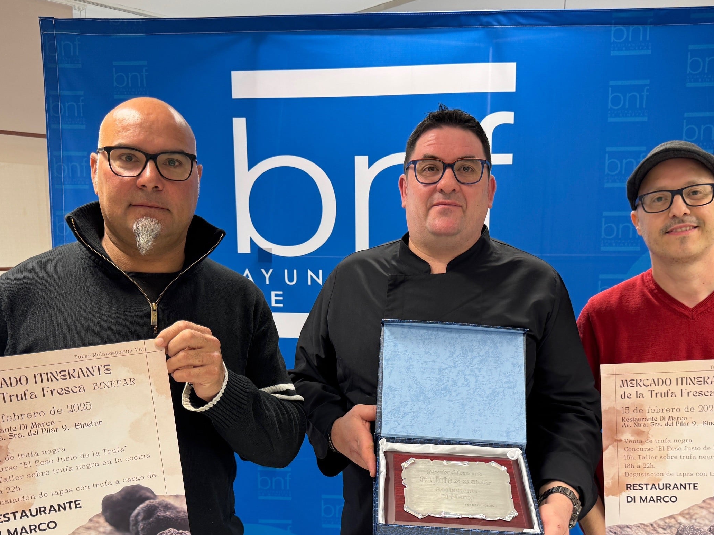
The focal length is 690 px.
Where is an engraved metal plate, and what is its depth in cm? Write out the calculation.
Pixel: (457, 489)
Opposite edges: (402, 482), (512, 496)
Apparent size = √((512 − 402)² + (496 − 482)²) = 111 px
True size ≈ 15.7 cm
Depth = focal length × true size ÷ apparent size = 690 × 15.7 ÷ 111 = 97.6 cm
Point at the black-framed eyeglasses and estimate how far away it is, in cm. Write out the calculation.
Pixel: (142, 159)
Opposite edges: (97, 150), (193, 167)
Apparent size = √((193 − 97)² + (167 − 150)²) = 97 px
True size ≈ 14.8 cm
Depth = focal length × true size ÷ apparent size = 690 × 14.8 ÷ 97 = 105.3 cm
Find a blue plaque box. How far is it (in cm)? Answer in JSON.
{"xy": [452, 419], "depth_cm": 106.8}
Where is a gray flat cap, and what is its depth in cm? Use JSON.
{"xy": [667, 155], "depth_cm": 117.0}
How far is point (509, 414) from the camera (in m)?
1.065
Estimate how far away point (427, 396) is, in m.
1.071
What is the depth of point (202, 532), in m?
1.069
